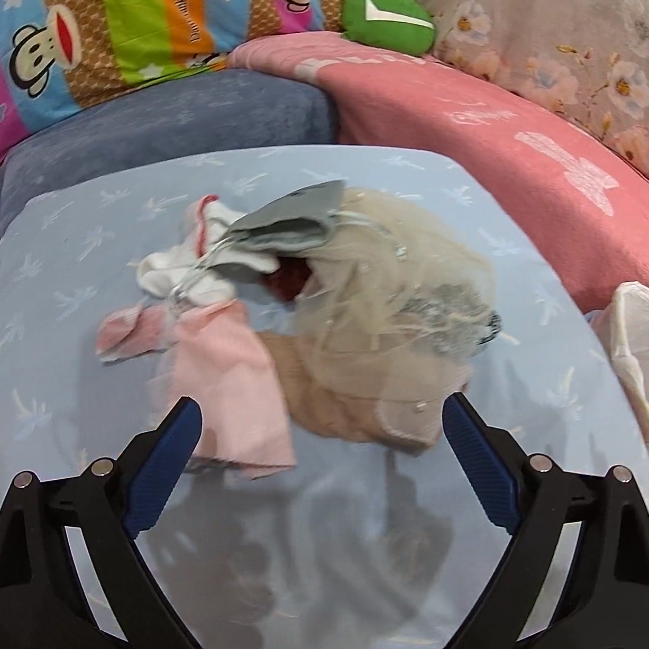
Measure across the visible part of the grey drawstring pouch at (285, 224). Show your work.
Actual size ≈ 7.0 cm
Opposite edges: (235, 241), (339, 207)
Size in the image = √((339 - 235)² + (241 - 207)²) = 109 px
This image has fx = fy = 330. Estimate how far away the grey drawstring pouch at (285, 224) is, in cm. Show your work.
Distance from the camera = focal length × actual size / size in the image = 330 × 7.0 / 109 = 21.2 cm
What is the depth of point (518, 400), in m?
0.200
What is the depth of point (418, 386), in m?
0.174
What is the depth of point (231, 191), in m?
0.315
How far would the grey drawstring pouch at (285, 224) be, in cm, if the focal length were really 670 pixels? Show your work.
Distance from the camera = focal length × actual size / size in the image = 670 × 7.0 / 109 = 43.0 cm
